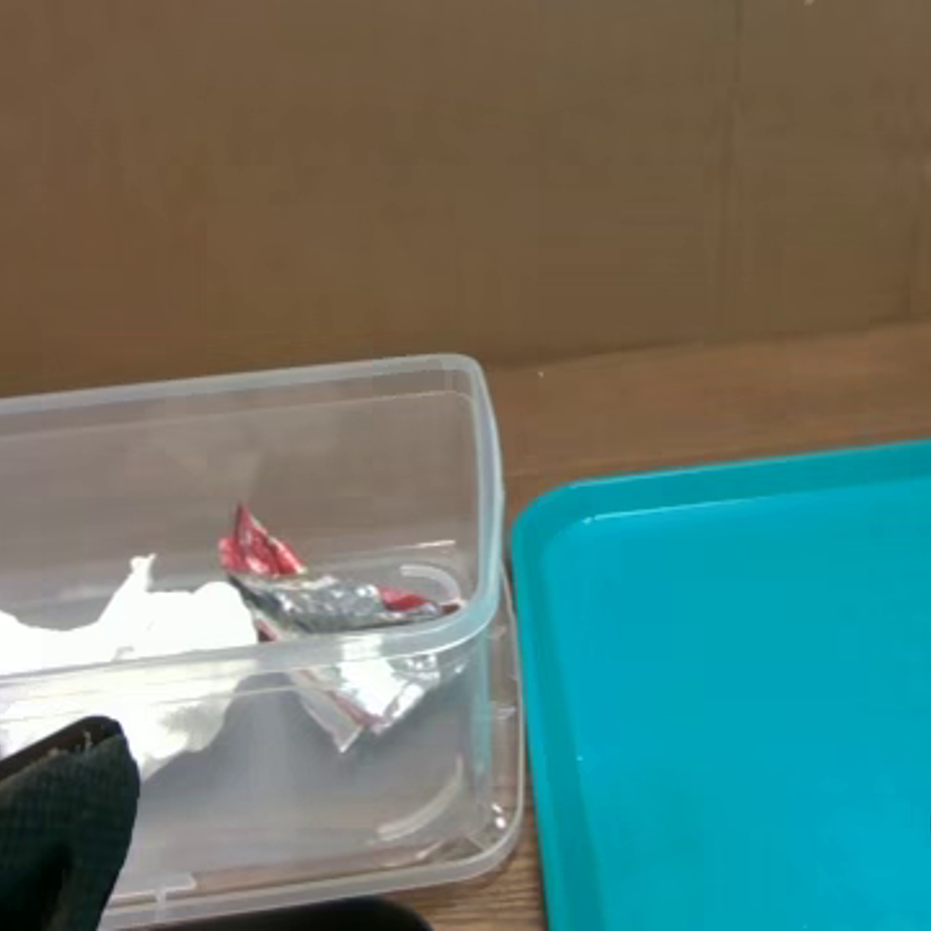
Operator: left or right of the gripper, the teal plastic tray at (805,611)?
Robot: Right.
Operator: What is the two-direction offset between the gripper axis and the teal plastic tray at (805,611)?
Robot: Right by 11 cm / down by 14 cm.
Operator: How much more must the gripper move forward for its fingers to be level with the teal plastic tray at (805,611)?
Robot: About 23 cm.
